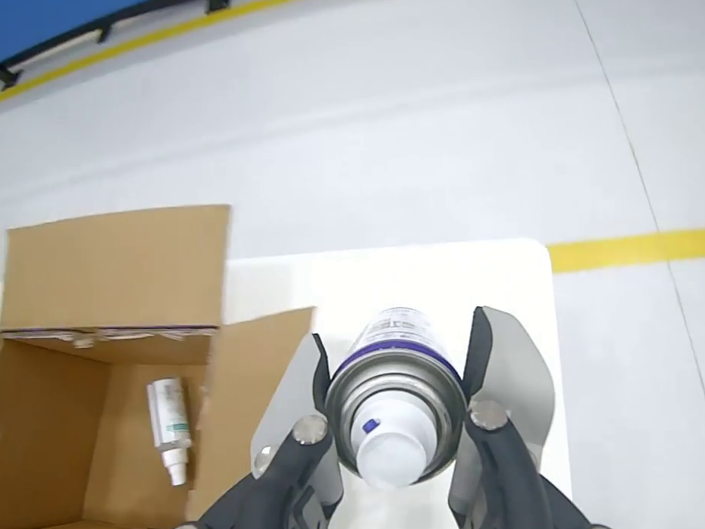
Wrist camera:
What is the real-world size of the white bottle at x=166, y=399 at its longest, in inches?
5.2
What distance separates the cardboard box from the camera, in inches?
17.5
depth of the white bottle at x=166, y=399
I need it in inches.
18.0
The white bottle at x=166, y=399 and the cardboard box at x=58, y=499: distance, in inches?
7.5
